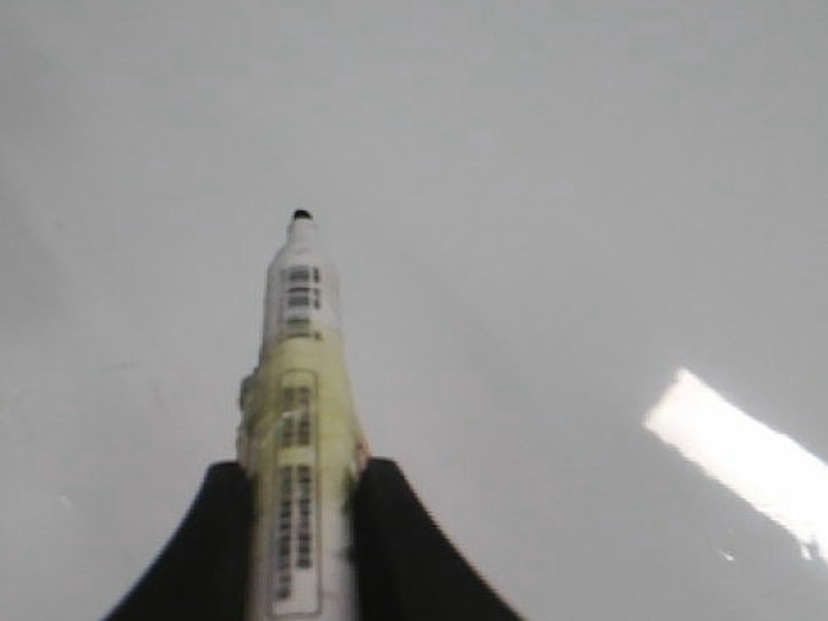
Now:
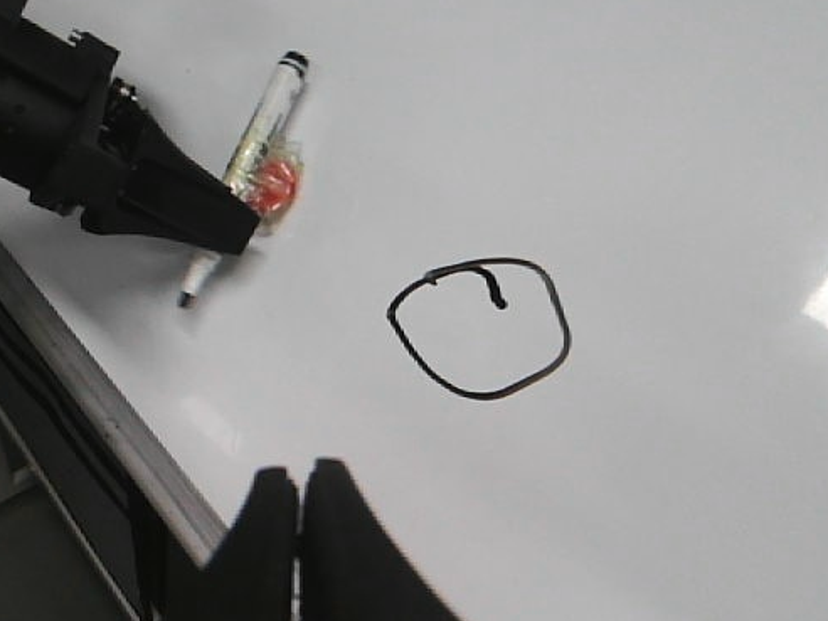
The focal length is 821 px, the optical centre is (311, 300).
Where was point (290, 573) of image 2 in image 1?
on the gripper
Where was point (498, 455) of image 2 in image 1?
out of view
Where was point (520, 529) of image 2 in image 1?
out of view
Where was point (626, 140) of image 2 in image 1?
[541, 405]
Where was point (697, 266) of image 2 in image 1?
[607, 574]
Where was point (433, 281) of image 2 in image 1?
hidden
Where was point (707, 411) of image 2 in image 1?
out of view
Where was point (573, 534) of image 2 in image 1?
out of view
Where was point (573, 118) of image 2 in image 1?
[485, 367]
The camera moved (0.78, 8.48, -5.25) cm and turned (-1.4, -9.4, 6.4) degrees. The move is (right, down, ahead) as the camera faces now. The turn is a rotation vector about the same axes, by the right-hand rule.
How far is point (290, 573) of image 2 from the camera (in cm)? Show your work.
Match in image 1: it moves with the camera, so can't triangulate
Depth ≈ 8.6 cm
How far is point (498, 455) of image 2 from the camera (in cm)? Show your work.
Match in image 1: out of view, so can't triangulate
Depth ≈ 32.4 cm
